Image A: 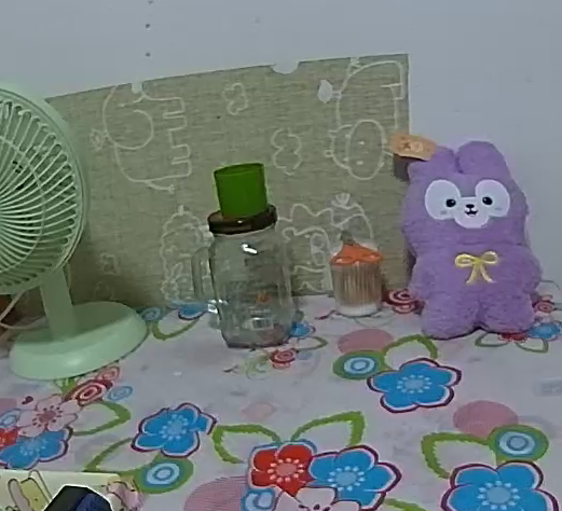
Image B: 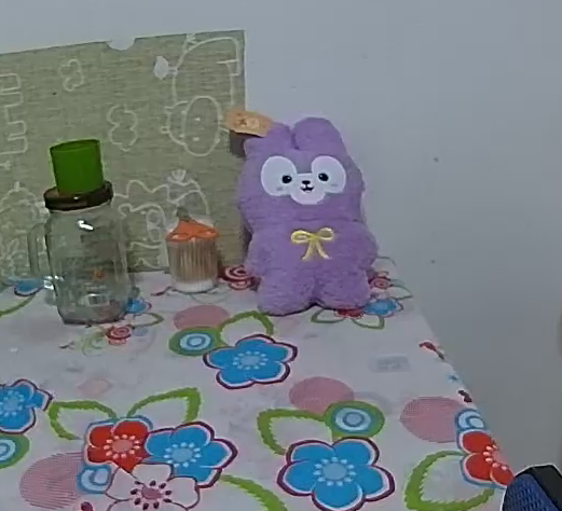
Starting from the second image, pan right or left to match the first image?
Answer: Left.
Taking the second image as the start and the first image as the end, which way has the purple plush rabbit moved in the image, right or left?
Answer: Right.
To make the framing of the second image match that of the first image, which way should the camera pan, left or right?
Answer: Left.
